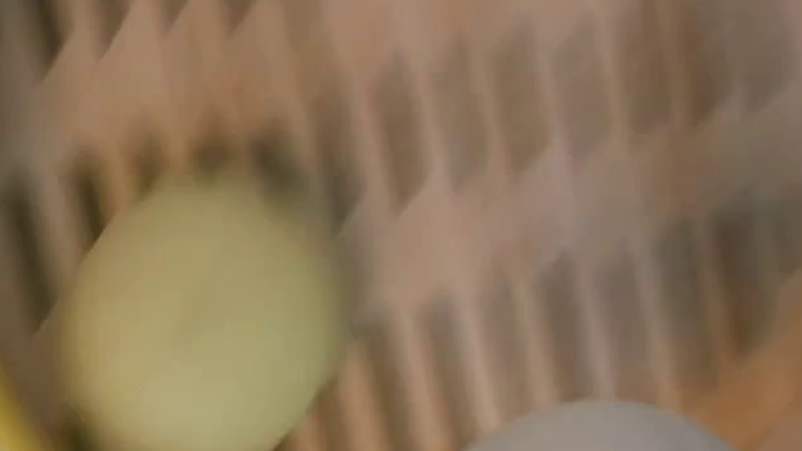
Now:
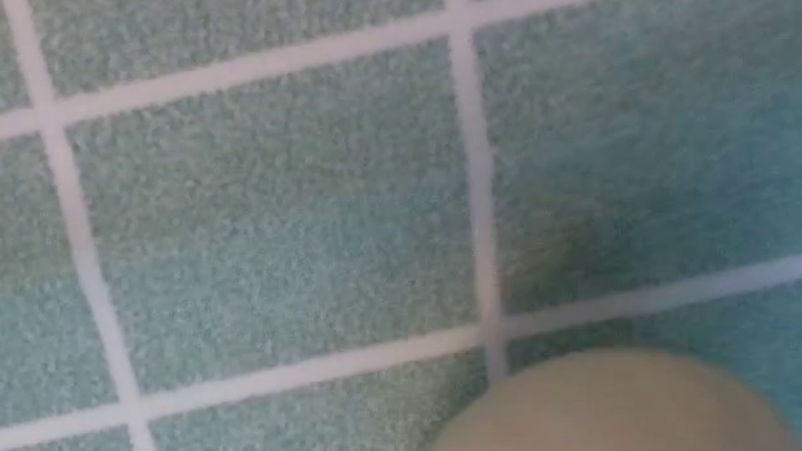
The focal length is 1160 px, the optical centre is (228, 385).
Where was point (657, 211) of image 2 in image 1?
out of view
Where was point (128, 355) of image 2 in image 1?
out of view
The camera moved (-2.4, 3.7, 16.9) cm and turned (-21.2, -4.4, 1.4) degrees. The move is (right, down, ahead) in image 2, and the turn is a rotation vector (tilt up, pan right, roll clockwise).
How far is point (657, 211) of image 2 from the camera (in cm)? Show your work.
Match in image 1: out of view, so can't triangulate
Estimated depth ≈ 14.3 cm
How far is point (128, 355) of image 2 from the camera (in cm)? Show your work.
Match in image 1: out of view, so can't triangulate
Estimated depth ≈ 14.8 cm
